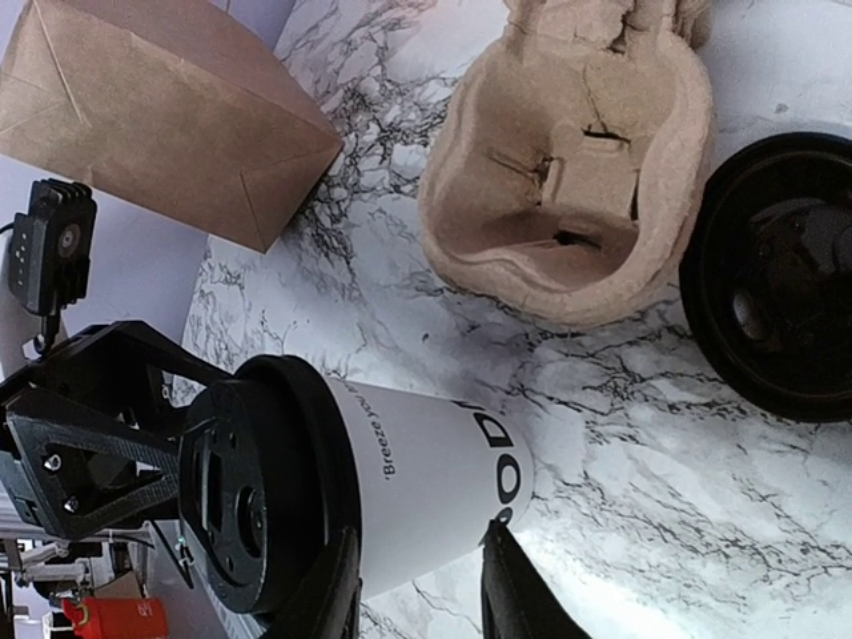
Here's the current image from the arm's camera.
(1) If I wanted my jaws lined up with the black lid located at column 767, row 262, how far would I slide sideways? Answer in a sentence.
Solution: The off-center distance of the black lid located at column 767, row 262 from the gripper centerline is 11.8cm to the right.
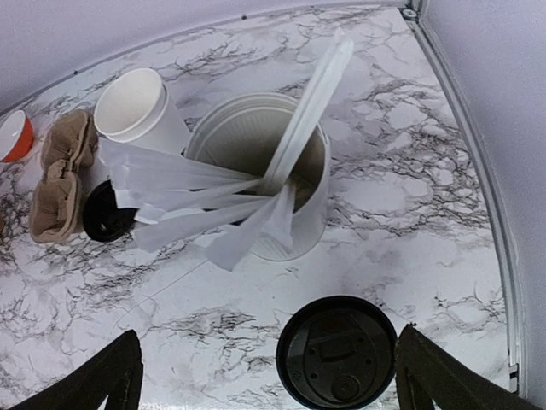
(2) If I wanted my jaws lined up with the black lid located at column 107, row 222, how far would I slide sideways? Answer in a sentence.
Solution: The off-center distance of the black lid located at column 107, row 222 from the gripper centerline is 22.3cm to the left.
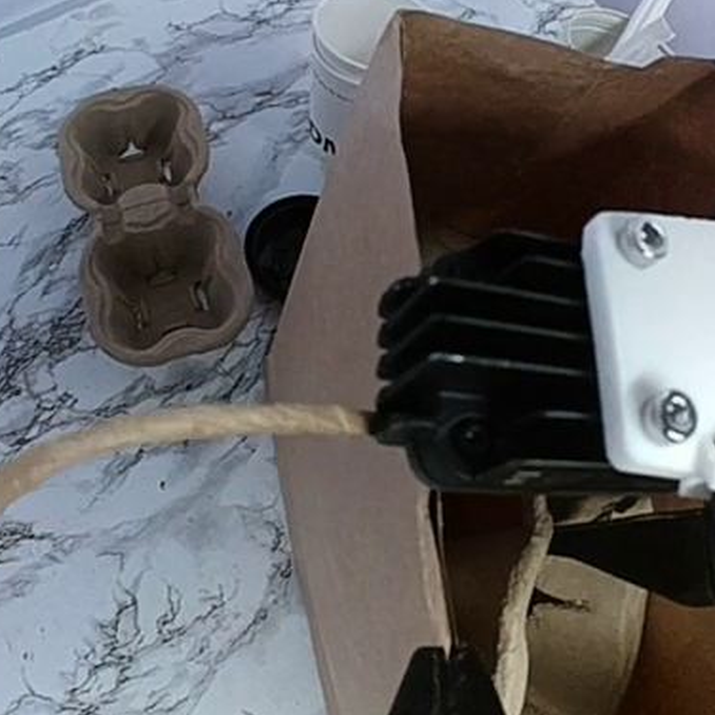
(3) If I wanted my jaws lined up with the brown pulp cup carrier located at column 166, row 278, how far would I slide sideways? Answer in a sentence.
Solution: The off-center distance of the brown pulp cup carrier located at column 166, row 278 from the gripper centerline is 18.7cm to the left.
